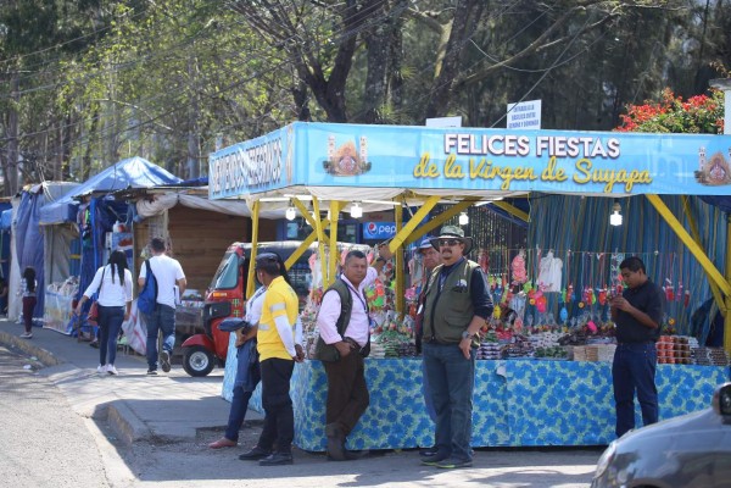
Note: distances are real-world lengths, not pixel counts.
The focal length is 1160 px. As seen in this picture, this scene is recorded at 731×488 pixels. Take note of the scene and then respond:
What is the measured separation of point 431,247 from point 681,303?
2.82 meters

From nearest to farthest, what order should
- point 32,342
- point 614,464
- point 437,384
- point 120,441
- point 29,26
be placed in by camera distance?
point 614,464, point 437,384, point 120,441, point 32,342, point 29,26

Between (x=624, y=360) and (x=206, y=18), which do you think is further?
(x=206, y=18)

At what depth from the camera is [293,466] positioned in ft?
32.2

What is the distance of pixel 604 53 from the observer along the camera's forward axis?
2745 centimetres

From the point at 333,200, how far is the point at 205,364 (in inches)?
262

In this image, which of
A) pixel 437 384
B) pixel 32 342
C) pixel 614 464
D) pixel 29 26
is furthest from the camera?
pixel 29 26

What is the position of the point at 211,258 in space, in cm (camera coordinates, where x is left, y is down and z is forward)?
(267, 24, 2016)

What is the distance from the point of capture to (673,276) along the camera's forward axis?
11727 millimetres

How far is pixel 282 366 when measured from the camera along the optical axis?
9719 millimetres

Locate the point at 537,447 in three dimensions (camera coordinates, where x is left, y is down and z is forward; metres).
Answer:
(-1.60, 1.88, 10.76)

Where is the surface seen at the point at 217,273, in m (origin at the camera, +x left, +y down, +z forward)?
(2.16, 0.44, 16.97)

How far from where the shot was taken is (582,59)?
27.6 meters

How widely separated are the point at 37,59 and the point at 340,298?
20.3m

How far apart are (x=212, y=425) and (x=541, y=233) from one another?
4.41m

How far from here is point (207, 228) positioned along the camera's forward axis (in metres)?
20.0

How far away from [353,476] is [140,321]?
33.6 ft

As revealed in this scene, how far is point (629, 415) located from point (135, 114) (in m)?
26.4

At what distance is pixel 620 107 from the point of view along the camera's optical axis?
2772 centimetres

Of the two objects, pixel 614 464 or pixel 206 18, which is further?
pixel 206 18

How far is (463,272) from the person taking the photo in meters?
9.43

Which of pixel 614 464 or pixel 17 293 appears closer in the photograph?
pixel 614 464

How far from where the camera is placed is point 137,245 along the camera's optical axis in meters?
21.0
